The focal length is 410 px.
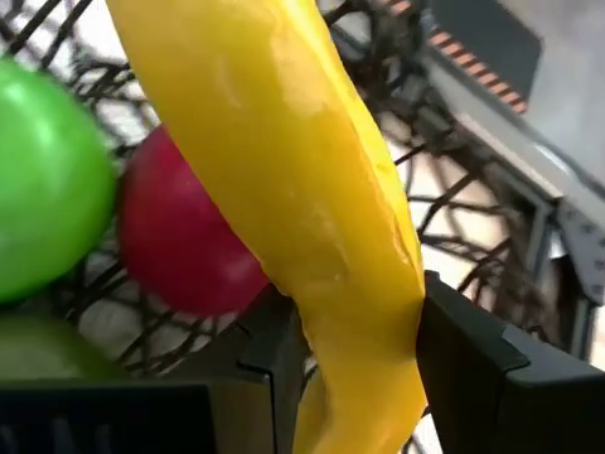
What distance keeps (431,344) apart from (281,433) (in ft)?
0.116

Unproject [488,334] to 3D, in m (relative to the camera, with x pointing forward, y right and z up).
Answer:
(0.068, 0.032, -0.018)

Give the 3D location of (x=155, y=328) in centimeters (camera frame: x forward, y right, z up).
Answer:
(18.9, -6.6, -4.6)

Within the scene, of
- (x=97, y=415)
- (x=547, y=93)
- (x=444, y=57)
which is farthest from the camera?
(x=547, y=93)

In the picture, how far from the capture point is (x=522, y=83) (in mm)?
1665

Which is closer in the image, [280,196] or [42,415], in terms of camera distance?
[42,415]

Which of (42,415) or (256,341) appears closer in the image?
(42,415)

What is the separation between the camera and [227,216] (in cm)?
8.1

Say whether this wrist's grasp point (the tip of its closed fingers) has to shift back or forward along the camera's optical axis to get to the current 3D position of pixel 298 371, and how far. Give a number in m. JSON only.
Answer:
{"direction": "back", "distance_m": 0.019}

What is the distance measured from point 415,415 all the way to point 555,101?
2.036 metres

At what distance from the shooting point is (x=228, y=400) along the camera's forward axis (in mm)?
46

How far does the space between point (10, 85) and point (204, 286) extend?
0.274 ft

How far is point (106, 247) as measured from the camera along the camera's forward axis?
186 millimetres

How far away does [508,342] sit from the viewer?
6.5 centimetres

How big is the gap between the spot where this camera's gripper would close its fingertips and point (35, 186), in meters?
0.099

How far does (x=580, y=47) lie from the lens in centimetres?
190.6

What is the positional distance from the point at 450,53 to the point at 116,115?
1658 mm

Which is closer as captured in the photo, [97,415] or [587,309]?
[97,415]

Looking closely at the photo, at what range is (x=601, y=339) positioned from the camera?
0.288 metres

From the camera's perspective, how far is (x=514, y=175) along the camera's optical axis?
0.939 feet

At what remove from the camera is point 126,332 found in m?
0.185

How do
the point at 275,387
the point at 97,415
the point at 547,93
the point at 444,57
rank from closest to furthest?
1. the point at 97,415
2. the point at 275,387
3. the point at 444,57
4. the point at 547,93

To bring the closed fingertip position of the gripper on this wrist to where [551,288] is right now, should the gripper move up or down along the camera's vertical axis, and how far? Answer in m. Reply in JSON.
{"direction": "down", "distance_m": 0.026}

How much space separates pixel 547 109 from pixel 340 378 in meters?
1.987

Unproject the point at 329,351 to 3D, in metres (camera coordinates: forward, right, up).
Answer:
(0.094, 0.006, -0.028)

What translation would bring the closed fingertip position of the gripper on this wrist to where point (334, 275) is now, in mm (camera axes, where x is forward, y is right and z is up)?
(-27, -11, 8)

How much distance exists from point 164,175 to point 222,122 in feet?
0.250
